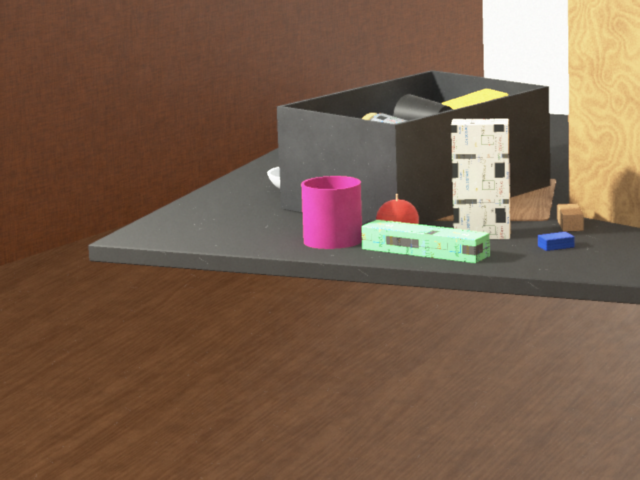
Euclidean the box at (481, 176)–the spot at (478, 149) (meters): 0.04
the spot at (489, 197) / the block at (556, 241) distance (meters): 0.13
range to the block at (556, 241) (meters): 3.64
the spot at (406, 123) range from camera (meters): 3.75
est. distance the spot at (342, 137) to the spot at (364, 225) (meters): 0.20
